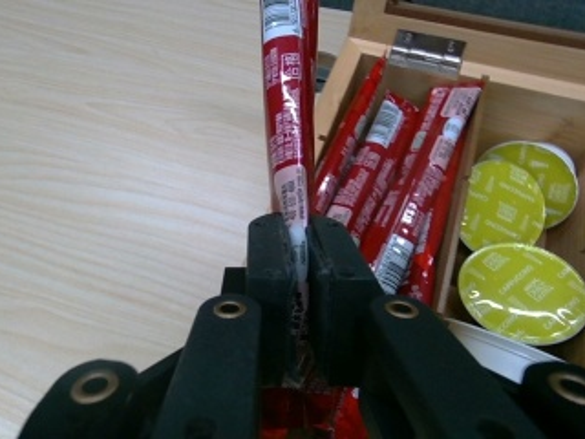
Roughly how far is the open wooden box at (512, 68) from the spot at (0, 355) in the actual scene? 332 mm
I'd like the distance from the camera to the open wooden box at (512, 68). 224 mm
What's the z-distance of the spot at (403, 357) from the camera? 62 mm
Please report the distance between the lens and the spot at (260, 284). 77 mm
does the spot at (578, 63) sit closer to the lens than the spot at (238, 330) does No
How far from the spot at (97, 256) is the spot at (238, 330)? 219 mm
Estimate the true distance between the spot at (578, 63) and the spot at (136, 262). 269 mm
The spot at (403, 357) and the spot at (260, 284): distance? 28 mm
